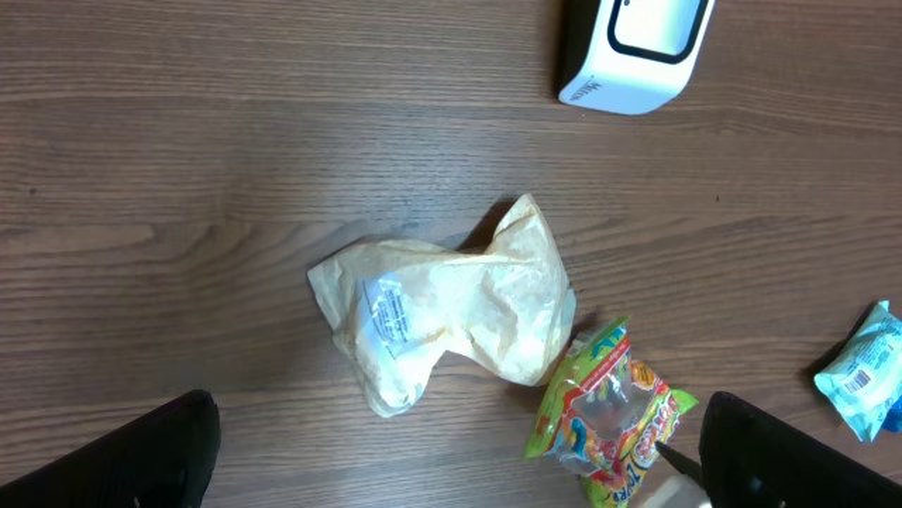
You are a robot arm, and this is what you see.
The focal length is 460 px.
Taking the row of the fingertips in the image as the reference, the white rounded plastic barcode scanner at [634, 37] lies above it.
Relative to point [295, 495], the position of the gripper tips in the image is higher.
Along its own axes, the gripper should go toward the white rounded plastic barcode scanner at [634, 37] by 13 cm to the right and 7 cm up.
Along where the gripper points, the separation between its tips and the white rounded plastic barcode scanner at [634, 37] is 29 cm.
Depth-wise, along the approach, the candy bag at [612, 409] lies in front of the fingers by 20 cm.
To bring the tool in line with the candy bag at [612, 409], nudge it right.
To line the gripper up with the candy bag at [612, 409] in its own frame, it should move 13 cm to the right and 20 cm down.
